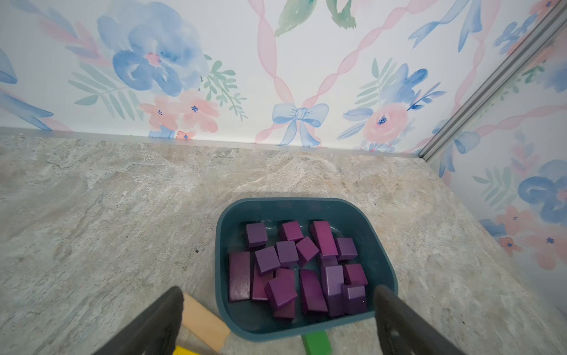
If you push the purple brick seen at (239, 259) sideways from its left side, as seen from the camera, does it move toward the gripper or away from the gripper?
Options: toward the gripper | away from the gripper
toward the gripper
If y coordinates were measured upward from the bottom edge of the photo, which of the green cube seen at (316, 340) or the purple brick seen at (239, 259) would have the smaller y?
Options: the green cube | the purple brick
the green cube
